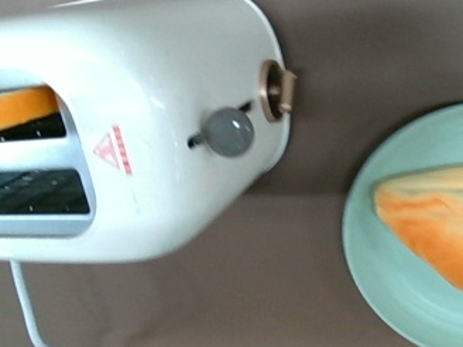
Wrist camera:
The span of the grey knob near (x=229, y=133) from edge to edge is 2.3 centimetres.
Between the grey knob near (x=229, y=133) and the small bronze lever near (x=281, y=90), the more distant from the lens is the small bronze lever.
The picture puts the toaster near (x=72, y=123) at a depth of 25.6 centimetres.
The distance of the grey knob near (x=229, y=133) from the toaster near (x=72, y=123) is about 7.5 centimetres.
